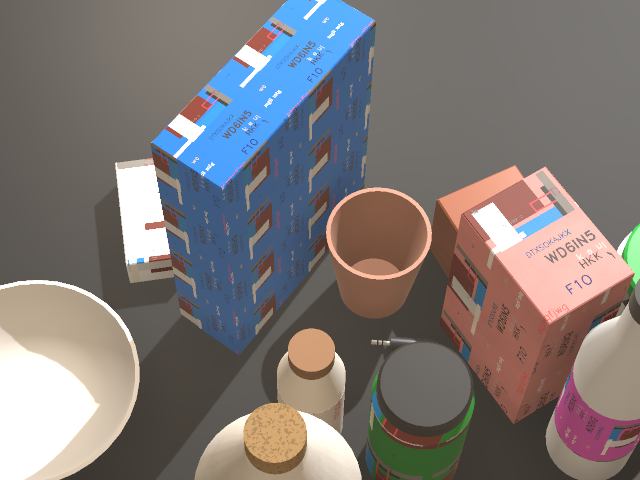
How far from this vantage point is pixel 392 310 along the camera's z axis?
1.016 meters

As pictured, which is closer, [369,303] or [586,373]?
[586,373]

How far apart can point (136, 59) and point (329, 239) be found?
0.920ft

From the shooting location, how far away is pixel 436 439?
2.815 feet

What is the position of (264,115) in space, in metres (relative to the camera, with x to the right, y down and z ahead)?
(-0.033, -0.075, 0.829)

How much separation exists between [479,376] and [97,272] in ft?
0.971

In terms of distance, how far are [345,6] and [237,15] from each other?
30.6cm

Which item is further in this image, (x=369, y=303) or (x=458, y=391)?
(x=369, y=303)

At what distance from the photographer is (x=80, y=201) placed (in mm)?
1070

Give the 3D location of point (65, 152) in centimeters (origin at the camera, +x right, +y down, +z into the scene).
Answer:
(-20.2, -6.9, 109.2)

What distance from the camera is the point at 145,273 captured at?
102.6 centimetres

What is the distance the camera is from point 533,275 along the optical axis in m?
0.855

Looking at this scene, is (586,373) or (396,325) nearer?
(586,373)

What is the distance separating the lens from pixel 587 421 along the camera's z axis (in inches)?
34.78

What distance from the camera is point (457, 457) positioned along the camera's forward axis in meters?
0.916

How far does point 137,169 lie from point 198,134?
0.781 ft

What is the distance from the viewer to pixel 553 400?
99.3 centimetres
